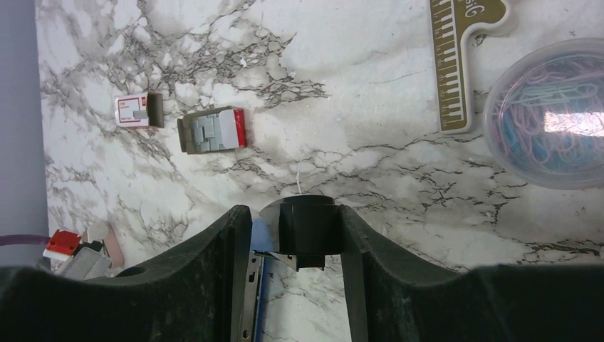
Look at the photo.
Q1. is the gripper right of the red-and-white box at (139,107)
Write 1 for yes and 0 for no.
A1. 1

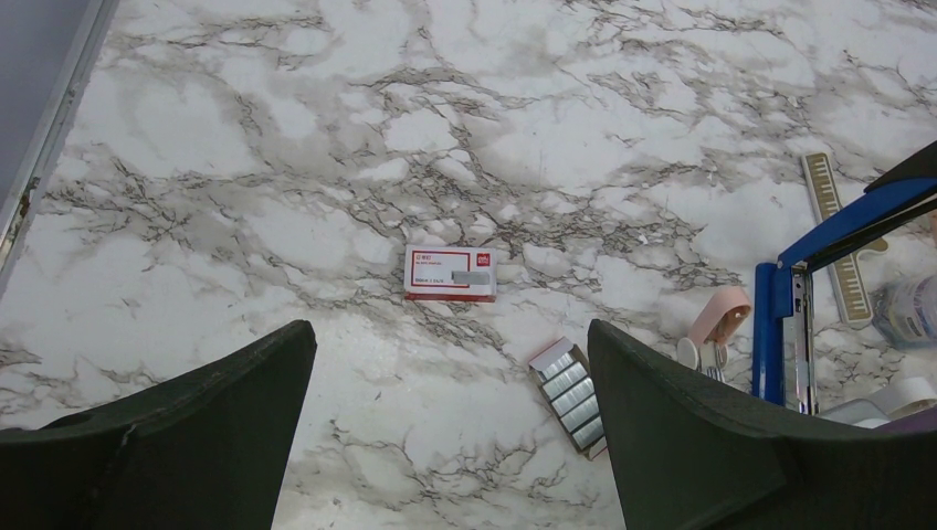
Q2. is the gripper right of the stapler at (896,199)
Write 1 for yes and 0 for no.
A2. 0

